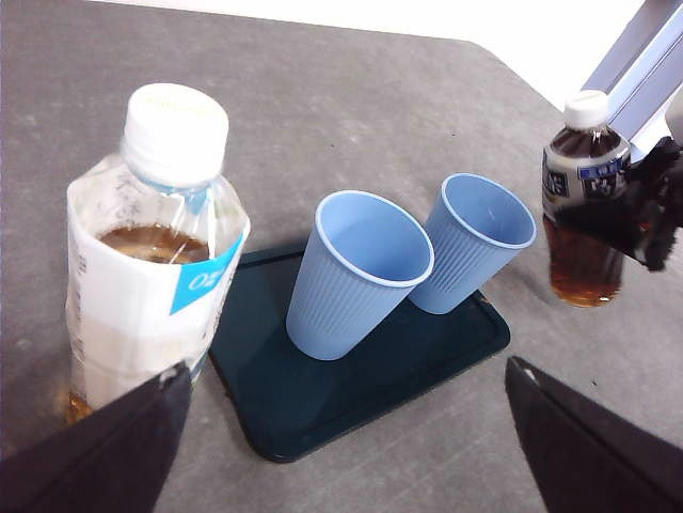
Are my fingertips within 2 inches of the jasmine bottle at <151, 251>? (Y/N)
N
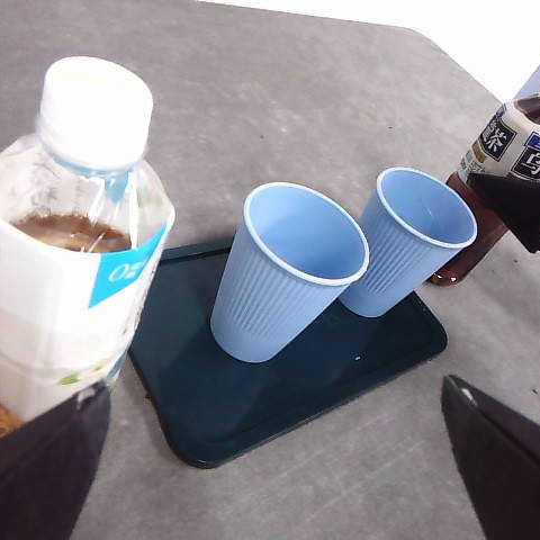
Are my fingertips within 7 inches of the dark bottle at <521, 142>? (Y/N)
N
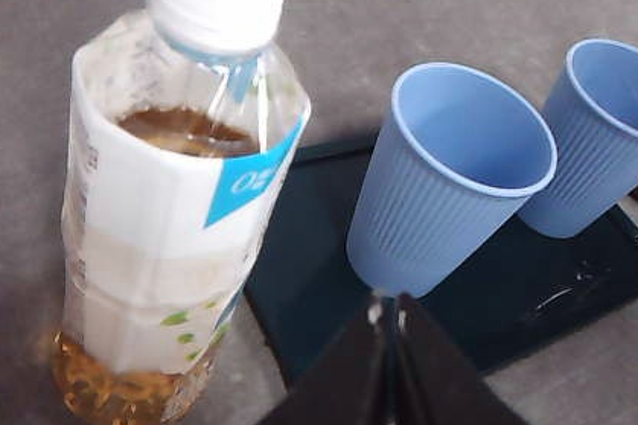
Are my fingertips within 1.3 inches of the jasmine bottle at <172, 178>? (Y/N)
N
